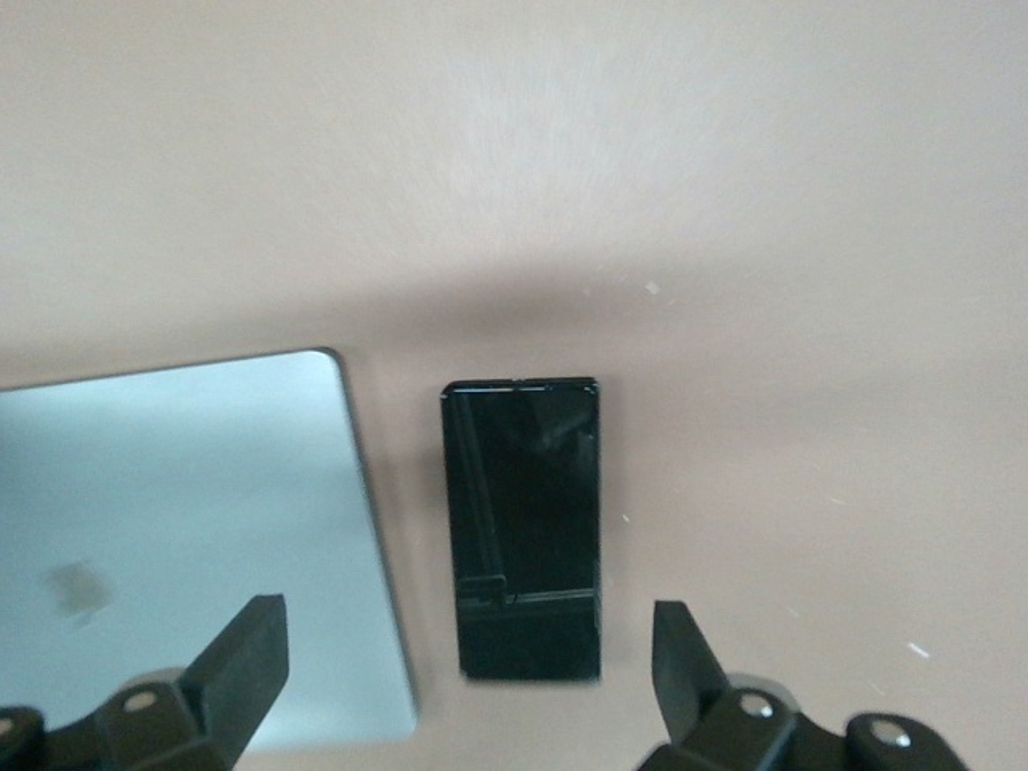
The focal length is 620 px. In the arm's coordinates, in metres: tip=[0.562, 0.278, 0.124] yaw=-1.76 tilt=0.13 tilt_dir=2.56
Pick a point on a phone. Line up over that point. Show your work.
Phone: pixel (519, 437)
Where the gripper would land: (504, 457)
Error right in the picture ≈ 0.007 m
Error up in the picture ≈ 0.010 m
Picture right, in the arm's axes = (cos(yaw), sin(yaw)) = (cos(-1.76), sin(-1.76)) = (-0.188, -0.982)
Picture up, in the arm's axes = (-sin(yaw), cos(yaw)) = (0.982, -0.188)
Move = error right · picture right + error up · picture up = 0.007 · (-0.188, -0.982) + 0.010 · (0.982, -0.188) = (0.009, -0.009) m
Target = tip + move = (0.562, 0.278) + (0.009, -0.009) = (0.571, 0.269) m
Distance to move = √(0.009² + (-0.009)²) = 0.013 m
Lined up before moving (within 0.02 m)? 0.013 < 0.02, so yes
